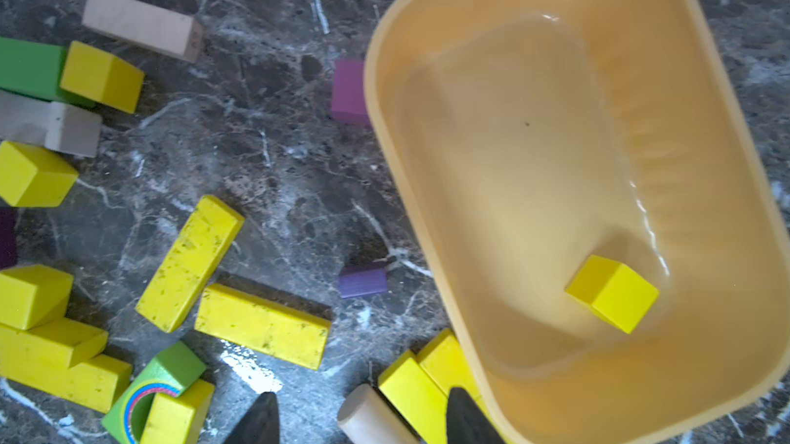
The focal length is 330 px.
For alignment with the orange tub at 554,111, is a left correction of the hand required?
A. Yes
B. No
B
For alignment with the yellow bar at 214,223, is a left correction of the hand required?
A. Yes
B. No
A
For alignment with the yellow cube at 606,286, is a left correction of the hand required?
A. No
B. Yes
A
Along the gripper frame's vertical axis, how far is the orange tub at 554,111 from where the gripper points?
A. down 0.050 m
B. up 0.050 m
B
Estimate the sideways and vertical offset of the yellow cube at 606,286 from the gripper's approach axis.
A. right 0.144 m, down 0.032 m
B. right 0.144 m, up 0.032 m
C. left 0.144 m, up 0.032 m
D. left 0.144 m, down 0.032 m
A
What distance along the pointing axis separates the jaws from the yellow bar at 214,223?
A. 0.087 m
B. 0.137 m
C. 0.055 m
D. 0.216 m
B
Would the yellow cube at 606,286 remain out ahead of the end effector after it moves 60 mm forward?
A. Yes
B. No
A
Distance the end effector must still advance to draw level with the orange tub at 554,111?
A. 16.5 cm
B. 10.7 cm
A
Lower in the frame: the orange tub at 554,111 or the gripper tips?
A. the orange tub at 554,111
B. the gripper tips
B
